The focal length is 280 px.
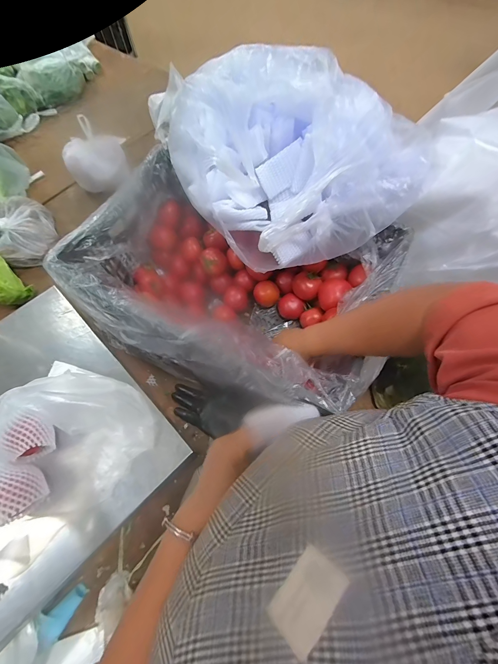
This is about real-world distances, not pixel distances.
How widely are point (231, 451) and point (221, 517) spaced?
65 millimetres

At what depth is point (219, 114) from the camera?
1.626 ft

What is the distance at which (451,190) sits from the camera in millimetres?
555

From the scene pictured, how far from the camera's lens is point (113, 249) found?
62.2 cm

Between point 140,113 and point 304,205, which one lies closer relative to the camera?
point 304,205

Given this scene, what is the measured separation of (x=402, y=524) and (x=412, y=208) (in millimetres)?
604

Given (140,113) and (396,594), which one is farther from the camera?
(140,113)

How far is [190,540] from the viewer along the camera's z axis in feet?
0.932

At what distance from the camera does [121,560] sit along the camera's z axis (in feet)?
1.721

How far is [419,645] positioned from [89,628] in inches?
23.49

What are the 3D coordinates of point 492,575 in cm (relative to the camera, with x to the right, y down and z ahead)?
(12.5, 12.5, 14.6)

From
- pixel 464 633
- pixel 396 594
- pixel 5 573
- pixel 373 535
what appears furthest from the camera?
pixel 5 573

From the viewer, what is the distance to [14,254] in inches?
31.27

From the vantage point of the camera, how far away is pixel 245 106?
0.500m

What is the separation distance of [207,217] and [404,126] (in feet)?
1.382

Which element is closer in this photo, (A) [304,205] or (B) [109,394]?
(B) [109,394]

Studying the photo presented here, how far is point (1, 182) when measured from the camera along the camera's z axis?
2.932ft

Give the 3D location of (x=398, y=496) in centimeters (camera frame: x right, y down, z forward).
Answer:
(10.3, 11.3, 19.5)

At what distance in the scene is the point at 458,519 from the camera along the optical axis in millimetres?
167

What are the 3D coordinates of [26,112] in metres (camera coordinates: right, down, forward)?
(-0.943, -0.932, 1.206)

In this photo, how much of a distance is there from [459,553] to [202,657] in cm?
17.1

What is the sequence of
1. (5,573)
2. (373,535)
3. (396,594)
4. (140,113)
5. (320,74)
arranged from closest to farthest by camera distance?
(396,594) < (373,535) < (5,573) < (320,74) < (140,113)

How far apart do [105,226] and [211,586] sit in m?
0.623
